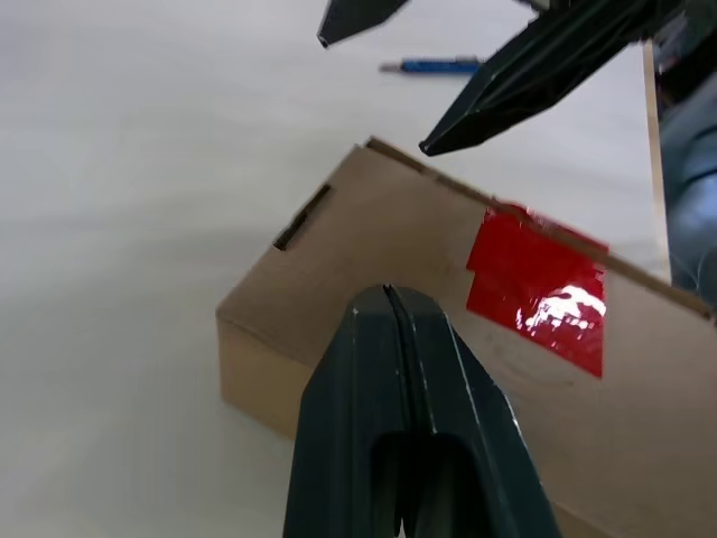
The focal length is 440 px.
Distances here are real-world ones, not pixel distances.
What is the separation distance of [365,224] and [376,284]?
2.2 cm

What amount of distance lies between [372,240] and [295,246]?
22 millimetres

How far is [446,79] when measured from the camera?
0.310 meters

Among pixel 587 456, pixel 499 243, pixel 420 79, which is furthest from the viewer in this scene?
pixel 420 79

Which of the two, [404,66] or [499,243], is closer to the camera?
[499,243]

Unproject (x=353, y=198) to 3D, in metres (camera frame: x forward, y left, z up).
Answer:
(0.135, 0.002, 0.022)

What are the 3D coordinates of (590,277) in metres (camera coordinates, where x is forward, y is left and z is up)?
(0.139, -0.074, -0.002)

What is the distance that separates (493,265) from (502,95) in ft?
0.166

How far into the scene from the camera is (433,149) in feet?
0.502

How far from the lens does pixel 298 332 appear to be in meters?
0.101

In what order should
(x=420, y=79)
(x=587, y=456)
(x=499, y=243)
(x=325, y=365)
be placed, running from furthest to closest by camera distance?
(x=420, y=79) → (x=499, y=243) → (x=587, y=456) → (x=325, y=365)

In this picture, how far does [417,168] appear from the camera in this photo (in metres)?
0.153

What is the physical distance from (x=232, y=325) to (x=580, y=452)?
0.084m

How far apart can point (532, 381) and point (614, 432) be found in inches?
0.83

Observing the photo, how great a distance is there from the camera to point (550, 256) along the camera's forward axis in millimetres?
140

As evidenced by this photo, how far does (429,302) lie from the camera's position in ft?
0.261

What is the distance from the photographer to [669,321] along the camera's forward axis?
13.4 cm

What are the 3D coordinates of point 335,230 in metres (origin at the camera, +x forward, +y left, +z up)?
(0.126, 0.006, 0.011)

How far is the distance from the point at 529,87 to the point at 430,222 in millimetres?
48

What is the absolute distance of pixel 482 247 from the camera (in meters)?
0.136

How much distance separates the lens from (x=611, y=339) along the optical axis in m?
0.125

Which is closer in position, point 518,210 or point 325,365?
point 325,365

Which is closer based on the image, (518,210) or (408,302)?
(408,302)
